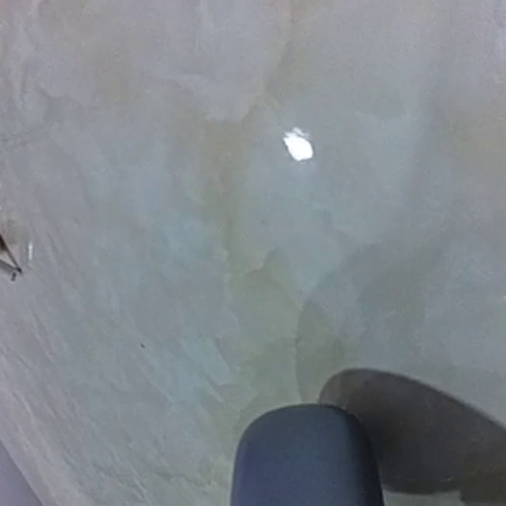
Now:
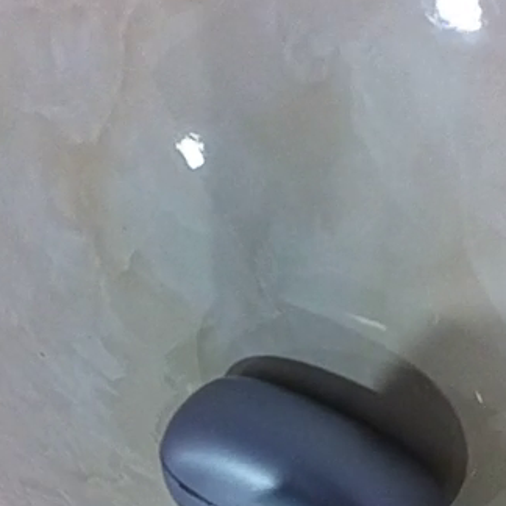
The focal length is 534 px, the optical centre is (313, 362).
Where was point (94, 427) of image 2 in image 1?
[189, 428]
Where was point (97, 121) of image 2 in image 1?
[246, 95]
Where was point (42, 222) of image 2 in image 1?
[164, 204]
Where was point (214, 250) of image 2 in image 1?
[373, 262]
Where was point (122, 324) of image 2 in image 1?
[243, 327]
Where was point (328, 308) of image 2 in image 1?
[501, 347]
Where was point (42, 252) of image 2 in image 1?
[159, 236]
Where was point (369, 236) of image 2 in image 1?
out of view
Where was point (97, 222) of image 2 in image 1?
[231, 211]
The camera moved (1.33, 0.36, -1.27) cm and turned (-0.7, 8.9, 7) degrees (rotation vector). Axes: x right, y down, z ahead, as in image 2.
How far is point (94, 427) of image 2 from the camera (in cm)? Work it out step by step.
Match in image 1: (189, 428)
Lens distortion: too large to triangulate
Depth ≈ 17.9 cm
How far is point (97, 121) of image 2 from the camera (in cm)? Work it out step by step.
Match in image 1: (246, 95)
Lens distortion: too large to triangulate
Depth ≈ 9.4 cm
